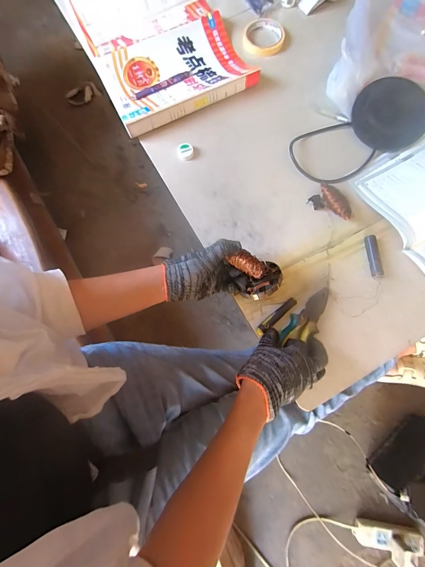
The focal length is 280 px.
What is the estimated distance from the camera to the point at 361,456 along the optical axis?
0.805 m

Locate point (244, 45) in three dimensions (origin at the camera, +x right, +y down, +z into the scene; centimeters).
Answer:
(7.1, -52.7, 61.3)

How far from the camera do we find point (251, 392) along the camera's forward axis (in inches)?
14.89

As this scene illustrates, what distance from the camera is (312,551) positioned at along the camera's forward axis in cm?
73.9

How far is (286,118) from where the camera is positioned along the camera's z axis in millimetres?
565

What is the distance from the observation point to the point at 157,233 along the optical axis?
1.042 metres

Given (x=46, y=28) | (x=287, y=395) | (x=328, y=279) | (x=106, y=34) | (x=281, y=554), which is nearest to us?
(x=287, y=395)

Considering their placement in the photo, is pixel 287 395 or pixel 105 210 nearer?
pixel 287 395

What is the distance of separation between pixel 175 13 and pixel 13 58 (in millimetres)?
1084

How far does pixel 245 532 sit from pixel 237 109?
105.2cm

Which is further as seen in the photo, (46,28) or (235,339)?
(46,28)

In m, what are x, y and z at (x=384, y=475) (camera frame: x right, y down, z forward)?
(0.439, 0.490, 0.705)

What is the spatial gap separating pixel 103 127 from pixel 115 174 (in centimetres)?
19.3

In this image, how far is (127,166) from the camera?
1.049 m

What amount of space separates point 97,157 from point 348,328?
3.417 ft

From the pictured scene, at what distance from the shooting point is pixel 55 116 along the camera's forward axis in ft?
3.642

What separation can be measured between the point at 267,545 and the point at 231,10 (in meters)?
1.351

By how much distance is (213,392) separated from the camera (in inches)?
21.80

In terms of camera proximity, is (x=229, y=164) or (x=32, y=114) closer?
(x=229, y=164)

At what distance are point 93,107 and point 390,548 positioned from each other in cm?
171.9

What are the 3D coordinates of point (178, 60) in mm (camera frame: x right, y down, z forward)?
(-74, -495, 612)

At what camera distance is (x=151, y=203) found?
3.415 ft

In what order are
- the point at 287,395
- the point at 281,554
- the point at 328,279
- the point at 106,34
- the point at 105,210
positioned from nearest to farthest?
the point at 287,395
the point at 328,279
the point at 106,34
the point at 281,554
the point at 105,210
